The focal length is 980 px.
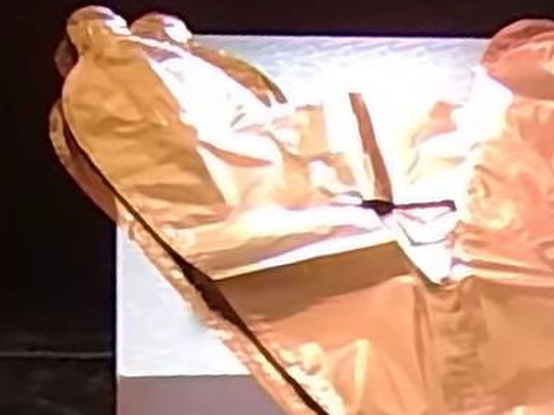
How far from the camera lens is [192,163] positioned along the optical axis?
0.616 meters

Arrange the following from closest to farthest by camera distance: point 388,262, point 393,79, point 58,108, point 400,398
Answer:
point 400,398, point 388,262, point 58,108, point 393,79

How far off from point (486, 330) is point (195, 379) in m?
0.167

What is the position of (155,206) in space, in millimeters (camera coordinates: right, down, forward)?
(-73, 0, 584)

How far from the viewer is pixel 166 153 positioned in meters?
0.618

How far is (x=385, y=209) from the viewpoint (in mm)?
605

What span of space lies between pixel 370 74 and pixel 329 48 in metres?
0.037

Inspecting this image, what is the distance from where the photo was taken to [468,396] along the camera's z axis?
52.5 cm

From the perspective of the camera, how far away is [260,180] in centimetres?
61.5

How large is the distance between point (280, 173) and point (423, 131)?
0.116 metres

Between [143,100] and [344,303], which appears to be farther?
[143,100]

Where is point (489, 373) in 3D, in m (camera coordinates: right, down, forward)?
(0.115, 0.090, 0.535)

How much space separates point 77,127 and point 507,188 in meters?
0.279

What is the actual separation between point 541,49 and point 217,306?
1.111ft

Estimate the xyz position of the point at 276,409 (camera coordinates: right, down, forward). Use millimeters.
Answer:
(0, 105, 507)

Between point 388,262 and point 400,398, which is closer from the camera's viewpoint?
point 400,398

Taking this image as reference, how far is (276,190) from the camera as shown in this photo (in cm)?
61.2

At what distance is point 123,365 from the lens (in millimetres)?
512

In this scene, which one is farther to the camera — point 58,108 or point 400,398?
point 58,108

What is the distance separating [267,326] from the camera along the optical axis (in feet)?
1.731

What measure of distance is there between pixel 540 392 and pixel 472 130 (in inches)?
8.22

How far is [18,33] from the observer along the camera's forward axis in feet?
3.343

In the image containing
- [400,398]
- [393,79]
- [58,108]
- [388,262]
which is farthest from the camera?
[393,79]
